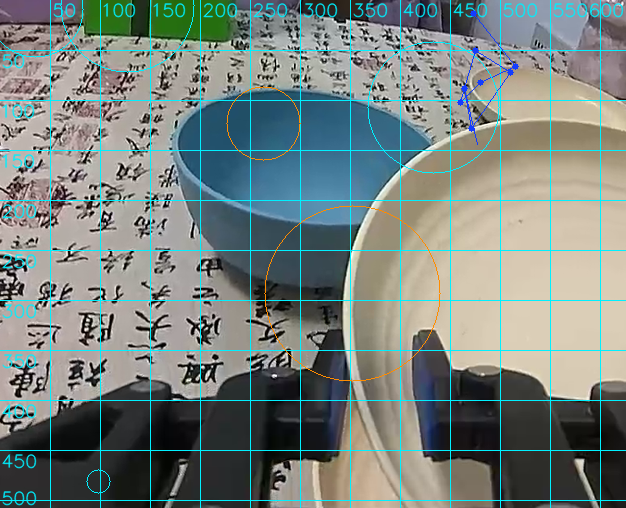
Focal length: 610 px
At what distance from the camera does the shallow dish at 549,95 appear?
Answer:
62.4 cm
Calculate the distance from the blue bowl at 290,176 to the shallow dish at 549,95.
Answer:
38.2 cm
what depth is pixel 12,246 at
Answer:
34.1 cm
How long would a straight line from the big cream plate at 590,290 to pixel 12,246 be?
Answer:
31.8 cm
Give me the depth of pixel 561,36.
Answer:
149.9 cm
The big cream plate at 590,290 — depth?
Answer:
20.0 cm
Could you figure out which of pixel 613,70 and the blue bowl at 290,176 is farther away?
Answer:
pixel 613,70
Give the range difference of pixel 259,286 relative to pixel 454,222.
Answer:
14.2 cm
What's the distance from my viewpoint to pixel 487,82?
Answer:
60.5 cm
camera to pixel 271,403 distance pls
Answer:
9.9 cm
